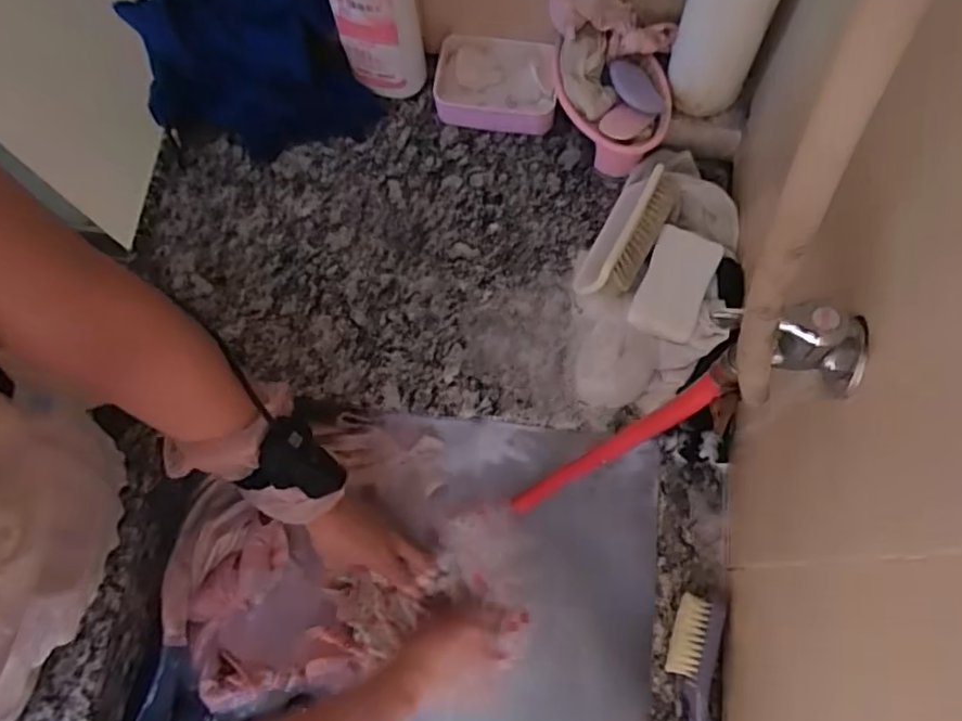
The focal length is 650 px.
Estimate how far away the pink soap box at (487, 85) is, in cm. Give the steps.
Edges: (432, 86), (556, 85)
Physical size ≈ 13.1 cm
Size in pixels = sqrt((556 - 432)^2 + (86 - 85)^2) = 124 px
Depth = focal length * physical size / size in pixels = 650 * 13.1 / 124 = 68.7 cm
